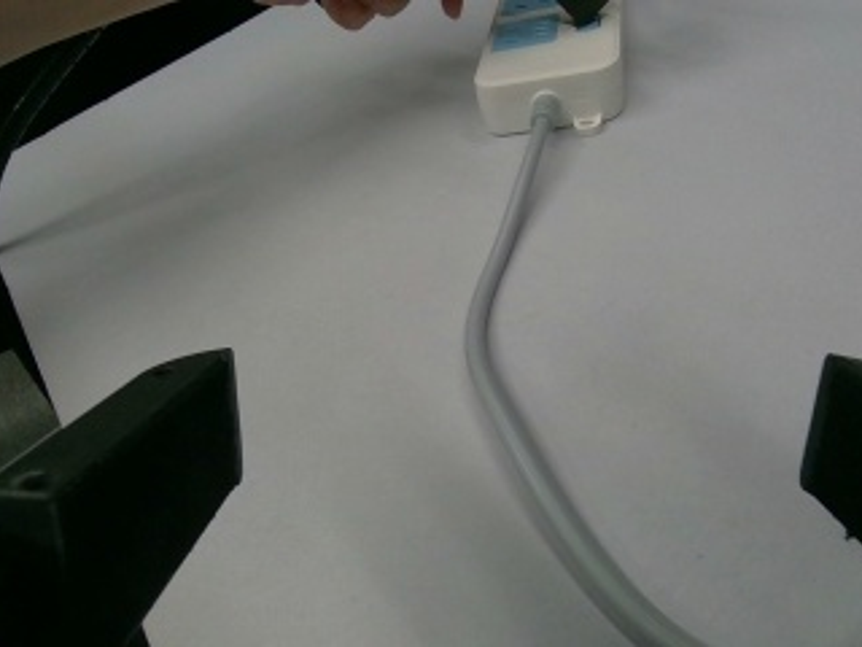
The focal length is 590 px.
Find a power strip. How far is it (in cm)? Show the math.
Location: (553, 57)
Endpoints: (480, 67), (620, 67)
Apparent span = 620 - 480 = 140 px
True span ≈ 6.8 cm
Depth = focal length * true span / apparent span = 590 * 6.8 / 140 = 28.7 cm
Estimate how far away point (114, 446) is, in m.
0.065
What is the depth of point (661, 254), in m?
0.218
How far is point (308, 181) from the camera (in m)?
0.323
